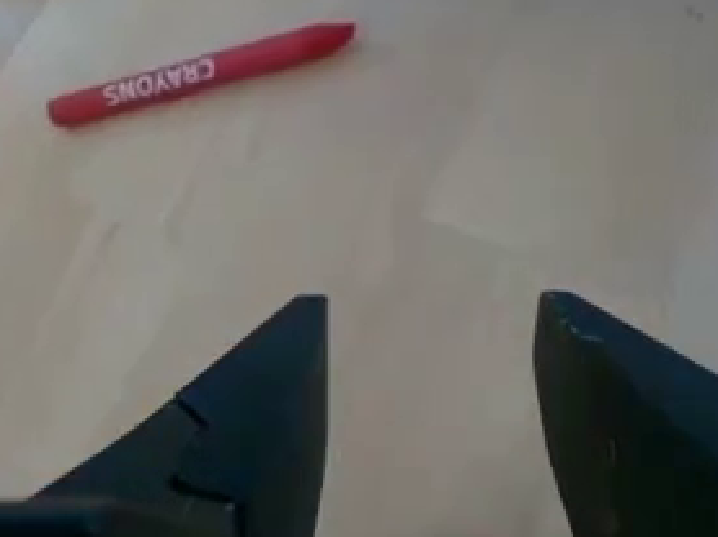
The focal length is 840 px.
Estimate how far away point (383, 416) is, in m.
0.173
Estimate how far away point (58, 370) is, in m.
0.201
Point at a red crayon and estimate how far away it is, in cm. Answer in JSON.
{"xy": [306, 45], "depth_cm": 21.3}
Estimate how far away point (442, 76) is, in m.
0.202
